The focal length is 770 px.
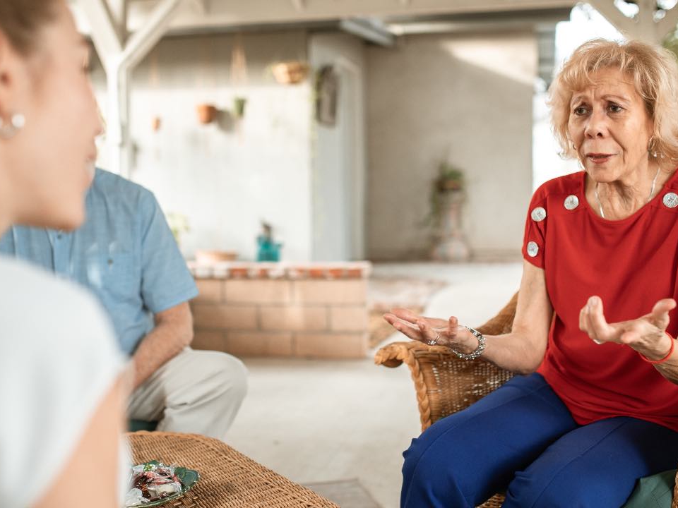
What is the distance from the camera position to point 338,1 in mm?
6141

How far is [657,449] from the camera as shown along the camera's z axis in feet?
4.68

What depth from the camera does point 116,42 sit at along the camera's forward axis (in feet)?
17.7

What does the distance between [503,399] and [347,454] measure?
144 cm

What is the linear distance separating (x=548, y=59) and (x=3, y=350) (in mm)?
11461

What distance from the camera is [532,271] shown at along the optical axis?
1.75 metres

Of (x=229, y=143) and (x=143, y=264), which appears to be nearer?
(x=143, y=264)

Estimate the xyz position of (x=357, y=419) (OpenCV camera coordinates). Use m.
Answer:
(0.08, 0.73, 3.41)

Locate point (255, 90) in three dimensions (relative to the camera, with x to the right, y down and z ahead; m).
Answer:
(-0.86, -1.69, 7.95)

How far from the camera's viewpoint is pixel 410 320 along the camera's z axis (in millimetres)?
1550

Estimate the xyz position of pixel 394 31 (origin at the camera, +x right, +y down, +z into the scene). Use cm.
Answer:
(71, -287, 995)

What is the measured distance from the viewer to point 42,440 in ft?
1.53

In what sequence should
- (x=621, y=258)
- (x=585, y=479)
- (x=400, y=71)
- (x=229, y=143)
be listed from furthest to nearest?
(x=400, y=71)
(x=229, y=143)
(x=621, y=258)
(x=585, y=479)

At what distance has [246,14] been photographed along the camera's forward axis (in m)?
6.50

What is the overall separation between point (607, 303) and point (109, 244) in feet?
4.03

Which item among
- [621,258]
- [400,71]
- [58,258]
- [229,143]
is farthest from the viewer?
[400,71]

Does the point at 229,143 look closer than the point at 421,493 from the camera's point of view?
No

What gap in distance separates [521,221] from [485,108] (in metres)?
1.61

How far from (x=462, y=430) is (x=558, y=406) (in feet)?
0.82

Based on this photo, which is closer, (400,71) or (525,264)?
(525,264)

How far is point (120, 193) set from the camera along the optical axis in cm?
203

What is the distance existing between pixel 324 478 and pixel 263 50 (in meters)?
5.98

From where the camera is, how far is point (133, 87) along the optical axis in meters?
8.22
